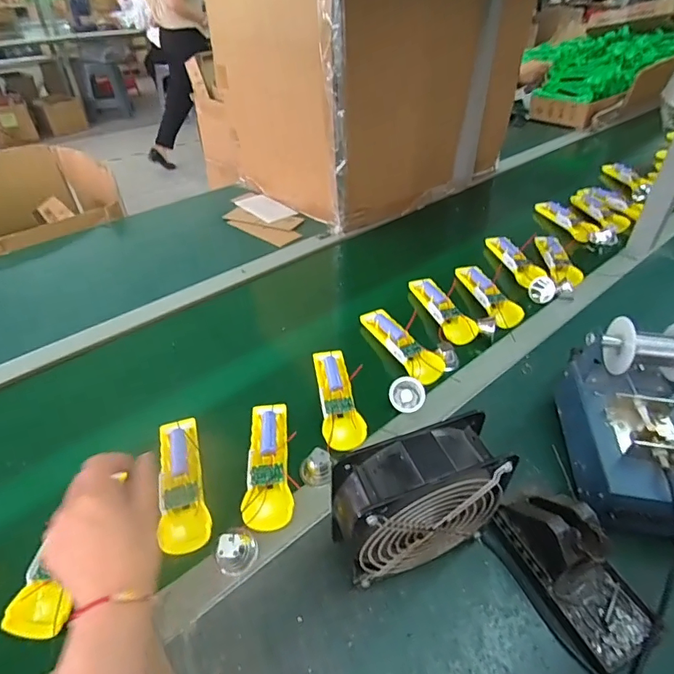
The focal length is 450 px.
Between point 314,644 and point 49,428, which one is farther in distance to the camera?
point 49,428

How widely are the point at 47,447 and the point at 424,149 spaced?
2.961 ft

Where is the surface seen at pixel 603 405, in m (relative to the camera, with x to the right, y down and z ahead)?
(0.284, 0.073, 0.479)

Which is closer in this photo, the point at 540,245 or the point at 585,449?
the point at 585,449

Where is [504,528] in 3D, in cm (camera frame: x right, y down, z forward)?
(16.3, 18.7, 44.0)

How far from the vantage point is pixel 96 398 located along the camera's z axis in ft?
2.54

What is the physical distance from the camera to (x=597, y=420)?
469 millimetres

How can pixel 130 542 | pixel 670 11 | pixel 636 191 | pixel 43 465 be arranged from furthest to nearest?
pixel 670 11, pixel 636 191, pixel 43 465, pixel 130 542

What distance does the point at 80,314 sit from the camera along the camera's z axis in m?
0.75

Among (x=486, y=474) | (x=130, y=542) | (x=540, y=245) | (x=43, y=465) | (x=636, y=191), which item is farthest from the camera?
(x=636, y=191)

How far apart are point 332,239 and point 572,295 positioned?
443mm

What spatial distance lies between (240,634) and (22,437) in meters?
0.51

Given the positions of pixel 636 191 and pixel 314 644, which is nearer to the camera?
pixel 314 644

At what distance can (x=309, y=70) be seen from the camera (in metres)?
0.72

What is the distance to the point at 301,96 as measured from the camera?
0.77 metres

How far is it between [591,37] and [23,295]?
1.65 meters

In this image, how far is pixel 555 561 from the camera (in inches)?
15.87

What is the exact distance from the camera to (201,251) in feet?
2.81

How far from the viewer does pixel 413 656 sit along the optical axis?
375mm

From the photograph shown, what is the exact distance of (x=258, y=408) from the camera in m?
0.56

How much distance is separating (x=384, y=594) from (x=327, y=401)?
223 mm

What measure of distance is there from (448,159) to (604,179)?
0.38m

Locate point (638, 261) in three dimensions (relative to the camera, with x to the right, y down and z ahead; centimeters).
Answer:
(52.5, -13.2, 78.3)
